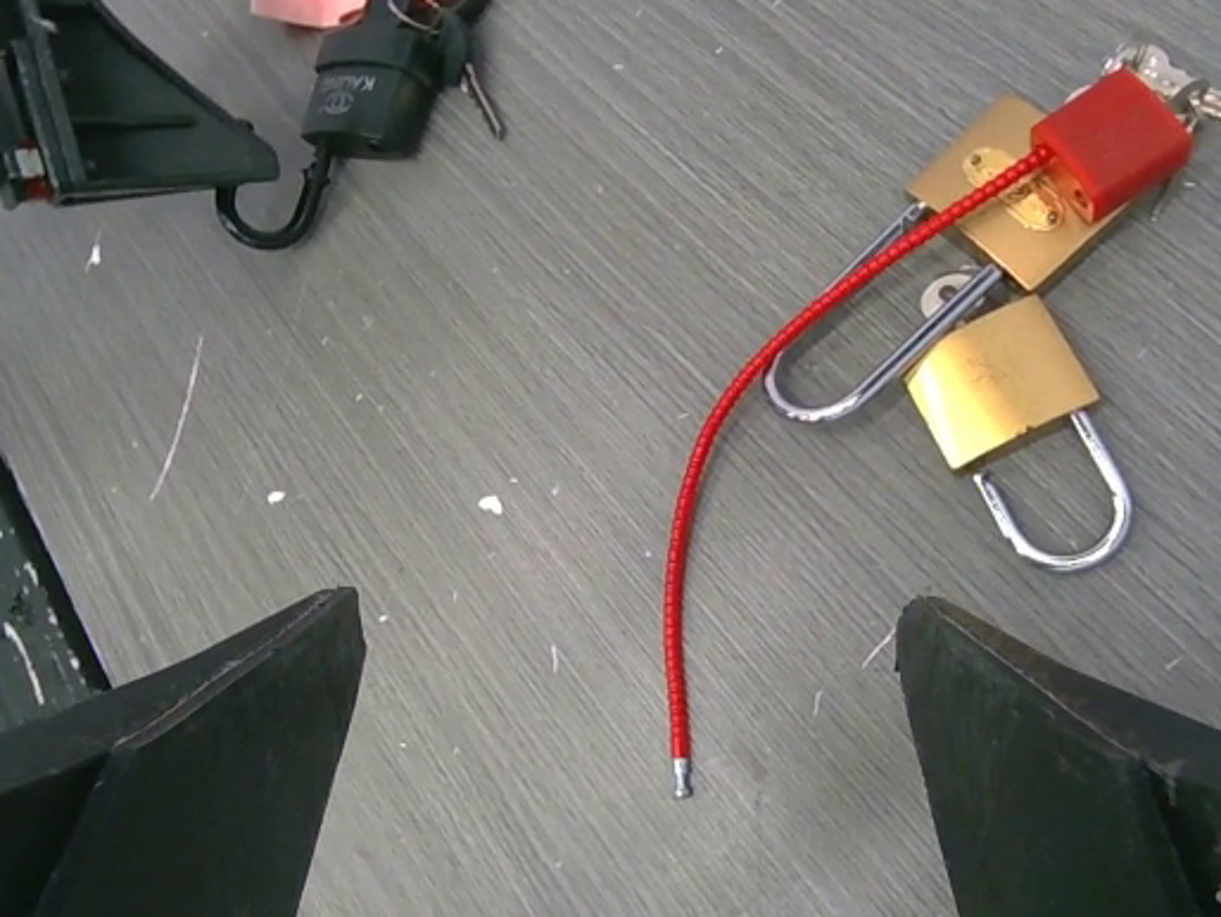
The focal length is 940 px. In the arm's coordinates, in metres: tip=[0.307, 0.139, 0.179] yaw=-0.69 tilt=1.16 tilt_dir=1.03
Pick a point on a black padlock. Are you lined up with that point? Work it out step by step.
Black padlock: at (381, 70)
Spot straight below the gripper: (802, 681)
Gap right in the picture: about -0.158 m
Gap up in the picture: about 0.253 m
Picture right, in the arm's axes = (cos(yaw), sin(yaw)) = (cos(-0.69), sin(-0.69)) = (0.771, -0.637)
Picture up, in the arm's axes = (-sin(yaw), cos(yaw)) = (0.637, 0.771)
Move = gap right * picture right + gap up * picture up = -0.158 * (0.771, -0.637) + 0.253 * (0.637, 0.771) = (0.039, 0.296) m
Goal = tip + move = (0.307, 0.139) + (0.039, 0.296) = (0.346, 0.435) m
Length of the move = sqrt(0.039^2 + 0.296^2) = 0.299 m
Lined up (within 0.02 m)? 0.299 >= 0.02, so no
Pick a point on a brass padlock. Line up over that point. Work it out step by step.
Brass padlock: at (1003, 378)
Spot straight below the gripper: (802, 681)
Gap right in the picture: about 0.069 m
Gap up in the picture: about 0.086 m
Picture right, in the arm's axes = (cos(yaw), sin(yaw)) = (cos(-0.69), sin(-0.69)) = (0.771, -0.637)
Picture up, in the arm's axes = (-sin(yaw), cos(yaw)) = (0.637, 0.771)
Move = gap right * picture right + gap up * picture up = 0.069 * (0.771, -0.637) + 0.086 * (0.637, 0.771) = (0.108, 0.022) m
Goal = tip + move = (0.307, 0.139) + (0.108, 0.022) = (0.415, 0.161) m
Length of the move = sqrt(0.108^2 + 0.022^2) = 0.110 m
Already lined up (within 0.02 m)? 0.110 >= 0.02, so no
